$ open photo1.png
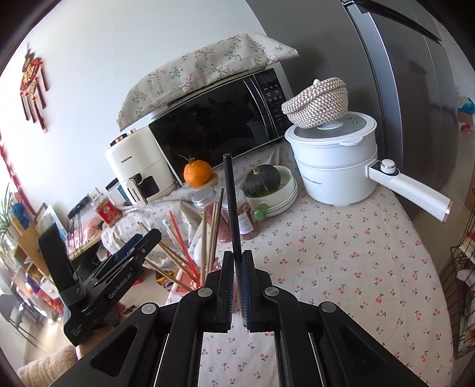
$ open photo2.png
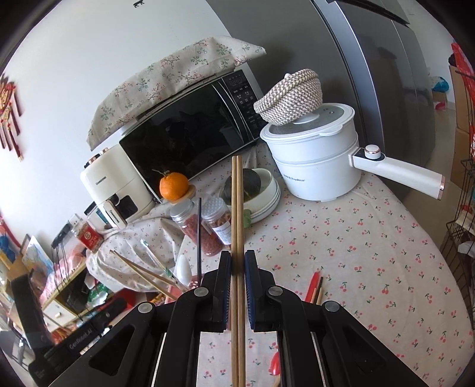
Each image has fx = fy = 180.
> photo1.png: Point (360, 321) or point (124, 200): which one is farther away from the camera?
point (124, 200)
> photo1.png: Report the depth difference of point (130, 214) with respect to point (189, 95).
approximately 21.1 cm
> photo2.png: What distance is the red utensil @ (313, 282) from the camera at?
approximately 27.7 cm
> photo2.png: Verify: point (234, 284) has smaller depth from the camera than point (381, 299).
yep
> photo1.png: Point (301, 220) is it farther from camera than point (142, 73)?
nope
